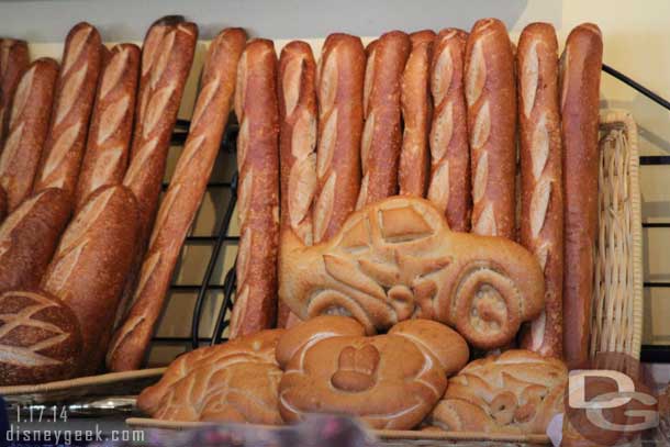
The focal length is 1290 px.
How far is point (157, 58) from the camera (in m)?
2.188
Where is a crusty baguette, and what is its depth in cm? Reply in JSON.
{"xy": [580, 181], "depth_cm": 188.5}
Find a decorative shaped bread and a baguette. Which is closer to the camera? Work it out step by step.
Decorative shaped bread: at (413, 274), depth ≈ 175.8 cm
Baguette: at (179, 200), depth ≈ 206.7 cm
Depths: 175.8 < 206.7
Answer: decorative shaped bread
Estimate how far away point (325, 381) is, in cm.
156.6
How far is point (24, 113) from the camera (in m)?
2.200
